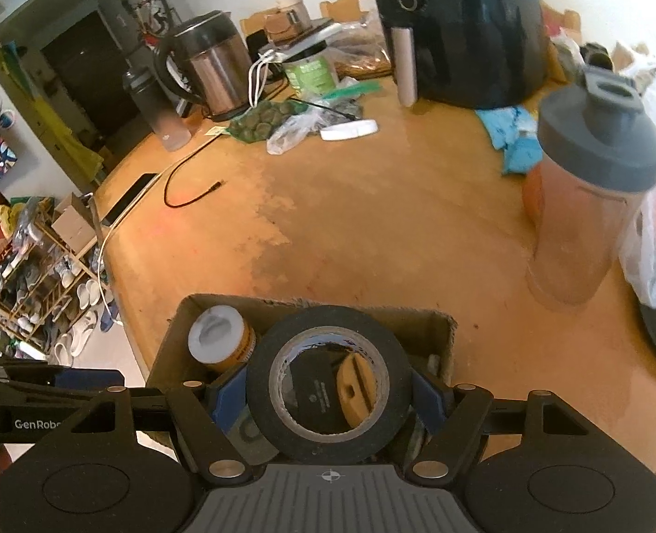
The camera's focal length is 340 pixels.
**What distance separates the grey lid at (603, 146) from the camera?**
13.3 cm

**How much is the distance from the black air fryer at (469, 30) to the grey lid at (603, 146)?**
37.5 cm

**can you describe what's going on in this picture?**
a black gripper is positioned over an open box holding a roll of black tape and a few other items, on a worn wooden table. around the table are a kettle, a big black appliance, a shaker bottle, cables and some plastic bags. off to the left there's a rack full of shoes on the floor.

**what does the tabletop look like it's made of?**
it looks like wood with a worn finish.

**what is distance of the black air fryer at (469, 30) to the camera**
38.2 cm

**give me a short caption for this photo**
gripper over a box of tape on a cluttered table

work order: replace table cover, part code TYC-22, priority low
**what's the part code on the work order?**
TYC-22

